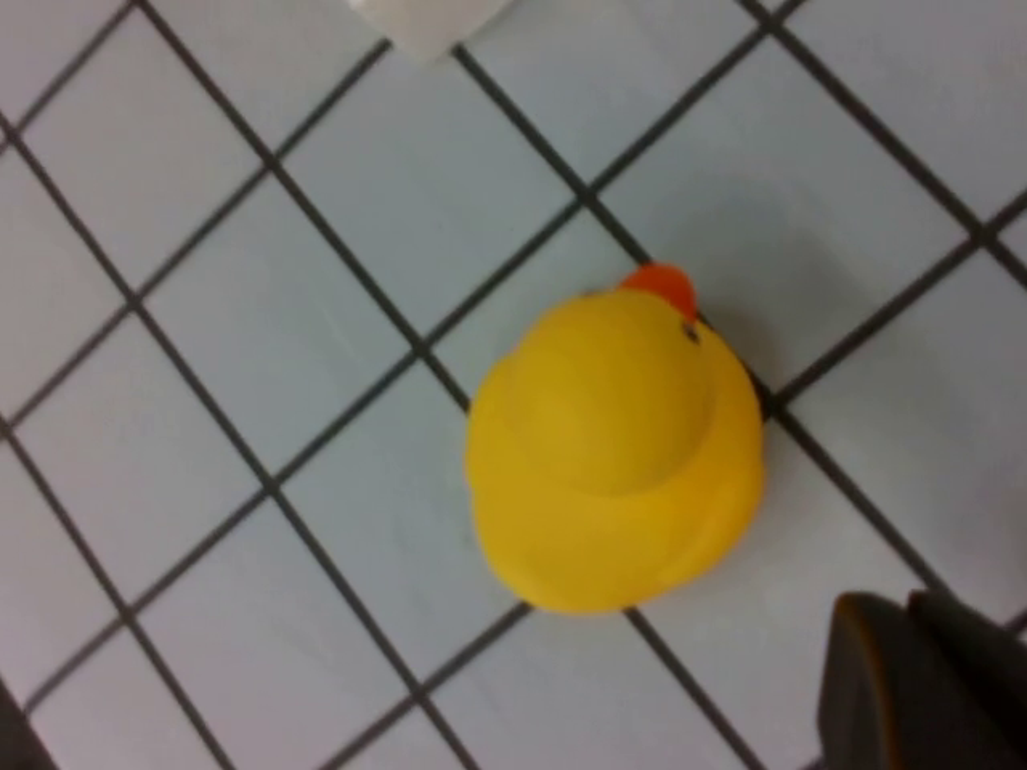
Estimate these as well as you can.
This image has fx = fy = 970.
### Tell me the width of the yellow duck in the real world. In cm, please.
5.0

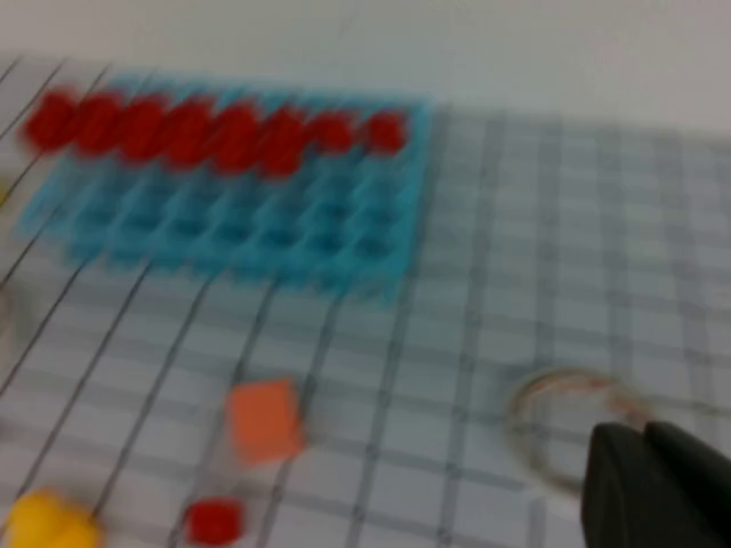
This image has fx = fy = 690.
### Tell me the width of the orange block in the real world. In cm, please.
4.0

